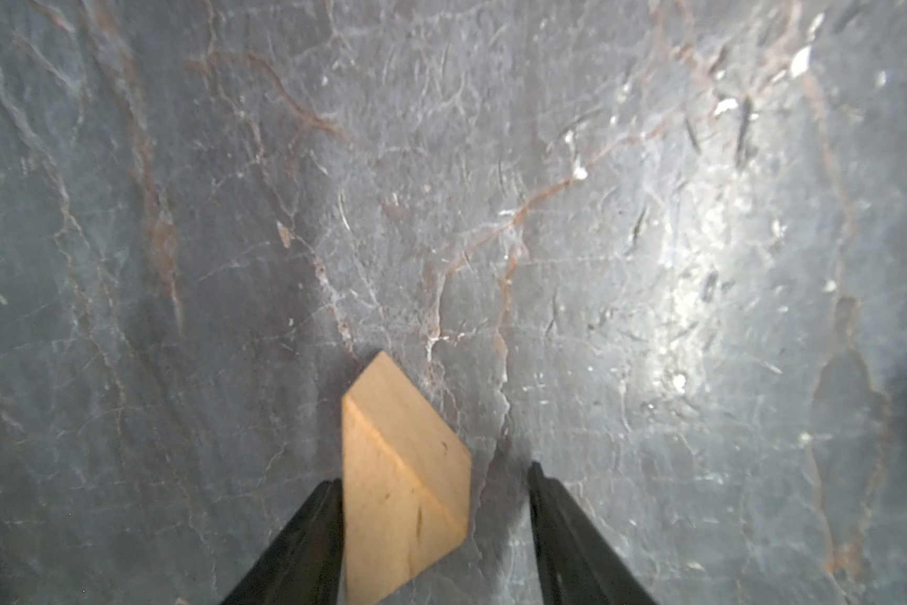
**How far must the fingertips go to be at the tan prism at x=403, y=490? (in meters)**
0.023 m.

